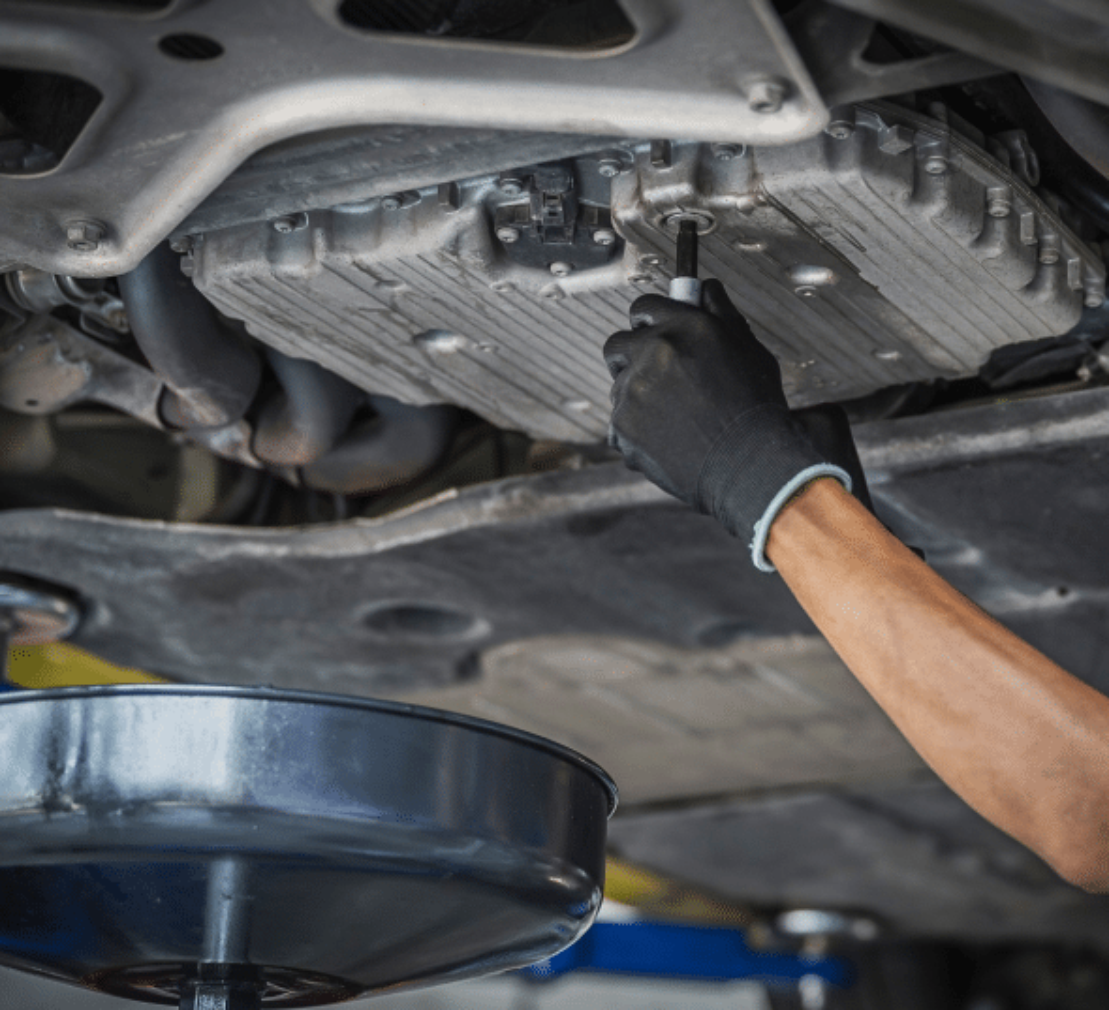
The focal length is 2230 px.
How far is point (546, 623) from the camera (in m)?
1.902
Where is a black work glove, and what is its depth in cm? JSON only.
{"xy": [718, 416], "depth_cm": 130.7}
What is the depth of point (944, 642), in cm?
121.8
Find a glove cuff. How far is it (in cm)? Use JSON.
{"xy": [760, 474], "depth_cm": 128.5}
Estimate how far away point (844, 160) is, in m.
1.271
